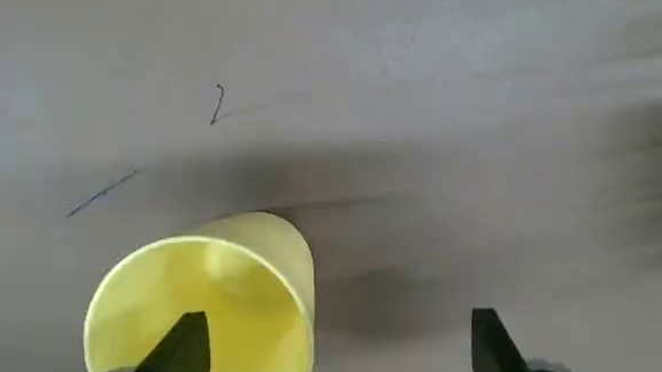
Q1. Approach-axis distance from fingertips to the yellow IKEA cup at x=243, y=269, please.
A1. The yellow IKEA cup at x=243, y=269 is 2.7 inches ahead.

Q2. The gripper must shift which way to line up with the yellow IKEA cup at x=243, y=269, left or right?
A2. Left, that's it.

